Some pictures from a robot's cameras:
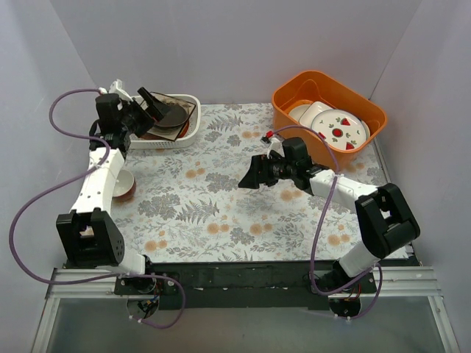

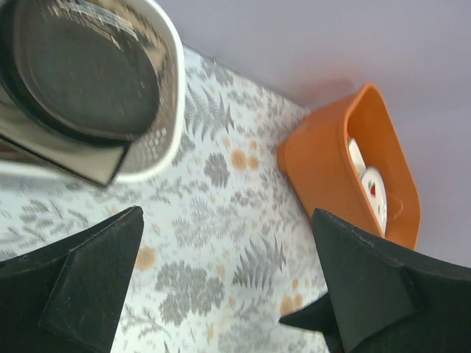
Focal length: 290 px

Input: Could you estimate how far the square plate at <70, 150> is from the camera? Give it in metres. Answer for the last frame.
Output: 0.263 metres
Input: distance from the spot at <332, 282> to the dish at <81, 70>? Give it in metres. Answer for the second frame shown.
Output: 0.276 metres
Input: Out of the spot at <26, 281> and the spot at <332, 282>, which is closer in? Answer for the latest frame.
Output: the spot at <26, 281>
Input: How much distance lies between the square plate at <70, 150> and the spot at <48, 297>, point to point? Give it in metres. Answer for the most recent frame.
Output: 0.222 metres
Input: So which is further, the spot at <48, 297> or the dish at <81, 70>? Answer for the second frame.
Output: the dish at <81, 70>
